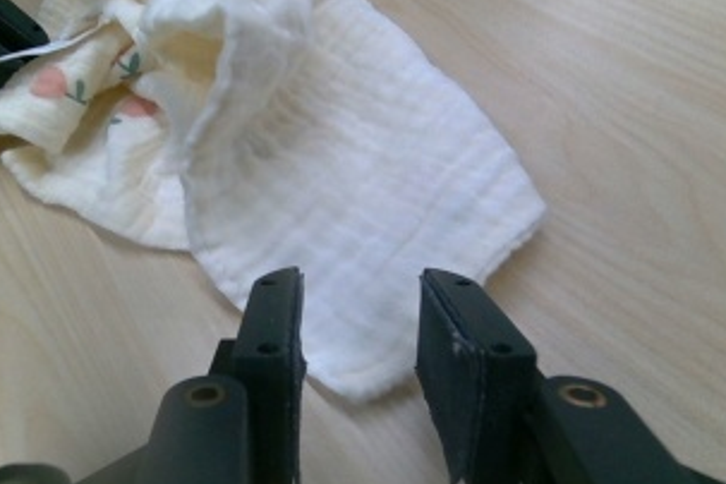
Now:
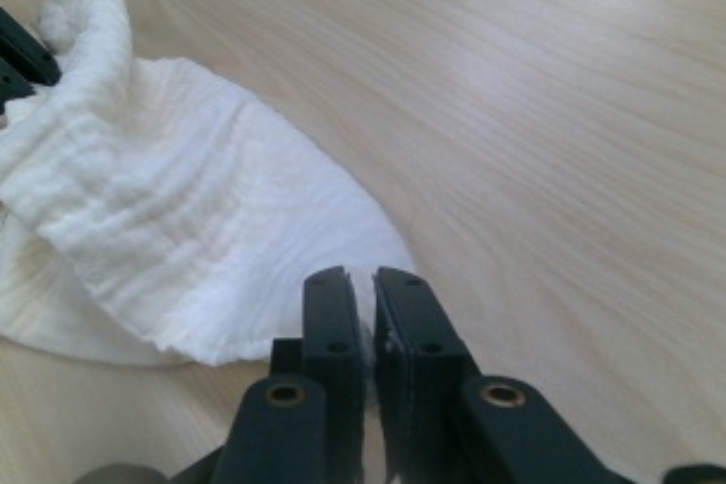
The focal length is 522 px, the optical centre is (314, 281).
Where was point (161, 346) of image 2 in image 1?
hidden
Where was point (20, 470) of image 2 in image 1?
[139, 407]
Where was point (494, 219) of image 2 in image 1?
[675, 129]
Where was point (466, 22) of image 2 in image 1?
out of view
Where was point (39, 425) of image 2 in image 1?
[156, 360]
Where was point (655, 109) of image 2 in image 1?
out of view
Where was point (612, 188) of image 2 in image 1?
out of view
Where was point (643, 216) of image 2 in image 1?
out of view
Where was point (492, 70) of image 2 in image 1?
out of view
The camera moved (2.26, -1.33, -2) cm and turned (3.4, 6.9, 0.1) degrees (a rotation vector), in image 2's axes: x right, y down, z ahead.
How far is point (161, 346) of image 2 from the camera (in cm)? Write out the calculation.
Same point in image 1: hidden, so can't triangulate
Depth ≈ 16.1 cm
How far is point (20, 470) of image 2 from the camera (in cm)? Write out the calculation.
Same point in image 1: (139, 407)
Lens distortion: small
Corrected for the turn = (139, 407) rotated by (-3.4, -6.9, -0.1) degrees = (62, 448)
Disparity in x = 62 - 20 = 42 px
Pixels from centre = 62 - 314 = -252 px
Depth = (focal length * move right - pixels from centre * move ahead) / disparity = (522 * 2.26 - (-252) * (-2)) / 42 = (1179.72 - 504) / 42 = 675.72 / 42 = 16.1 cm
